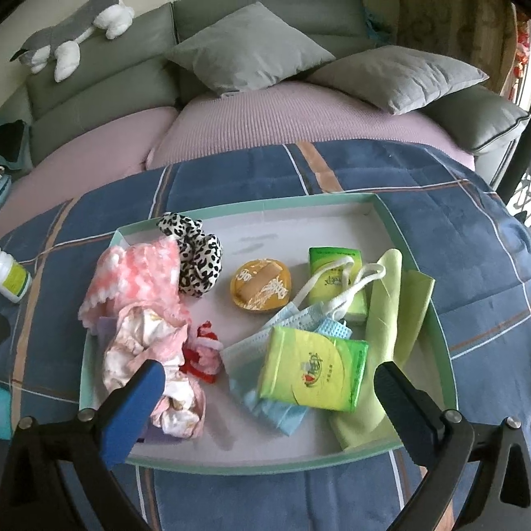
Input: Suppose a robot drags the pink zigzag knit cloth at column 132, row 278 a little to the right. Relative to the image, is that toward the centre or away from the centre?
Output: toward the centre
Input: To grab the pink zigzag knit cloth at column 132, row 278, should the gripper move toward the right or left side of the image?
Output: left
